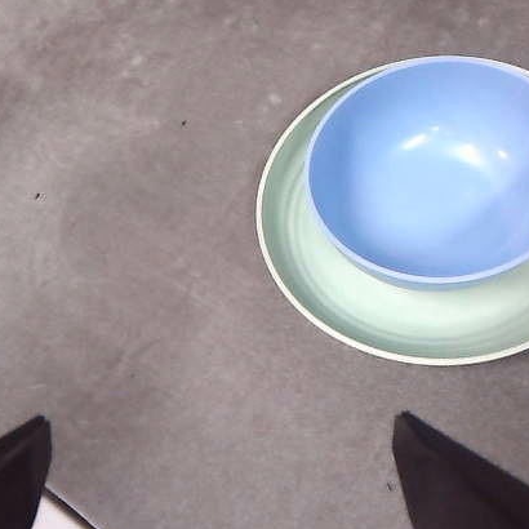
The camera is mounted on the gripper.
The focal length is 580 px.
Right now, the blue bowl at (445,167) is 11.7 in from the gripper tips.
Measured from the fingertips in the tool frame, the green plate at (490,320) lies 5.7 in to the right, 2.2 in down and 7.3 in forward.
